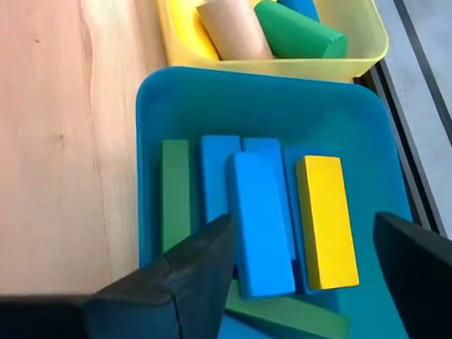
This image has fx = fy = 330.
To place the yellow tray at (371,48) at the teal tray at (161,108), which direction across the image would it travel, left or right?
Left.
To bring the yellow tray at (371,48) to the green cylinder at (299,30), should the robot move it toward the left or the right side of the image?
Left.
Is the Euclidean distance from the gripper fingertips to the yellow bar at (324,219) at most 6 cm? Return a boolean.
False
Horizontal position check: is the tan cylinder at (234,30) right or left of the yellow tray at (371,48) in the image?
Left.
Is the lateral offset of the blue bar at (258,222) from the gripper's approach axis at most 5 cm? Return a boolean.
True
